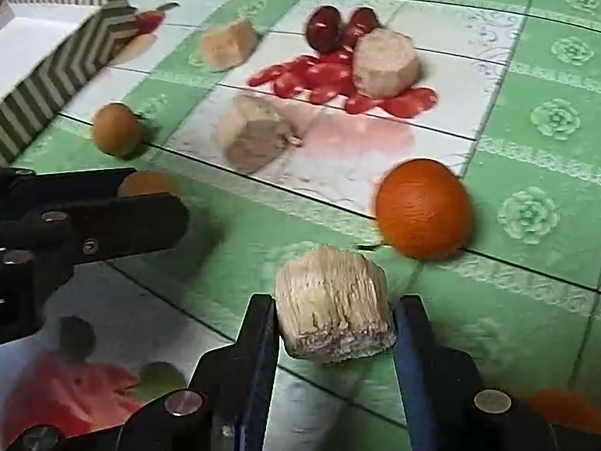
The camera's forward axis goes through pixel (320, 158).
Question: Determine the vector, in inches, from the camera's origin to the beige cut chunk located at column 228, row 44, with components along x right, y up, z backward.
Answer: (-2.0, 3.0, -9.5)

